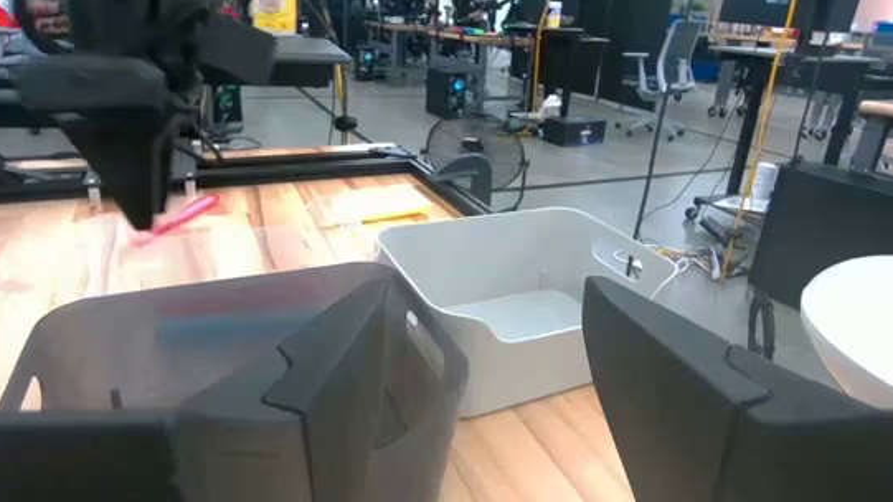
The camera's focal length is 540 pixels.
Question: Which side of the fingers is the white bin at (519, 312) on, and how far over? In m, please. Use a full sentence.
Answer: The lateral offset of the white bin at (519, 312) from the gripper fingertips is 0.059 m to the right.

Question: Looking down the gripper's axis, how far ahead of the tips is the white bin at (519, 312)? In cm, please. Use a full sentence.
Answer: Along the gripper's pointing direction, the white bin at (519, 312) lies ahead of the fingertips by 31.0 cm.

